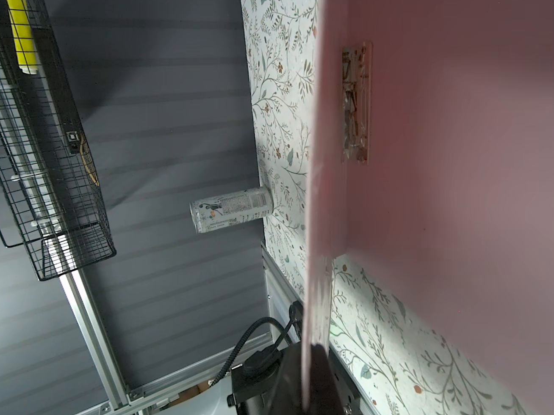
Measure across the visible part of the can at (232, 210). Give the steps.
Physical span ~ 5.5 cm
Edges: (229, 194), (235, 225)
Span in pixels = sqrt((235 - 229)**2 + (225 - 194)**2) = 32 px
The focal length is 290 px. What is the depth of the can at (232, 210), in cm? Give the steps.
Distance from the camera = focal length * physical span / span in pixels = 290 * 5.5 / 32 = 49.8 cm
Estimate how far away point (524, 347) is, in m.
0.168
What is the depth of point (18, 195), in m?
0.454
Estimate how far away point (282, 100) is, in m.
0.420
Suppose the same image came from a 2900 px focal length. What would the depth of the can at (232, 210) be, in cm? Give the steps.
Distance from the camera = focal length * physical span / span in pixels = 2900 * 5.5 / 32 = 498.4 cm
